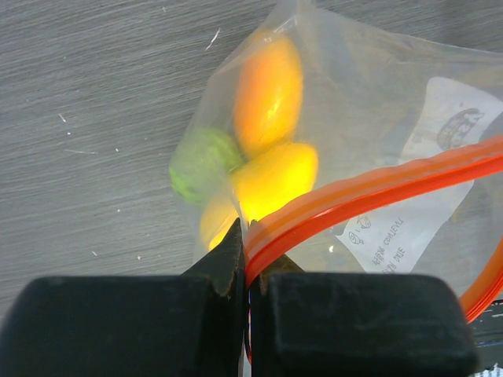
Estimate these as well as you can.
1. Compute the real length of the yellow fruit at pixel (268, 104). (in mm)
about 110 mm
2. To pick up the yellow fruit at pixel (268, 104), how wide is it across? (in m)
about 0.068 m
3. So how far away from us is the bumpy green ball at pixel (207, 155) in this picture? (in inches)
about 13.1 in
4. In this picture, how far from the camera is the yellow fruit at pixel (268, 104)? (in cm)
about 30.3 cm
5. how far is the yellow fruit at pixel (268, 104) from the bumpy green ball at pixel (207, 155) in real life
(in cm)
about 8.6 cm
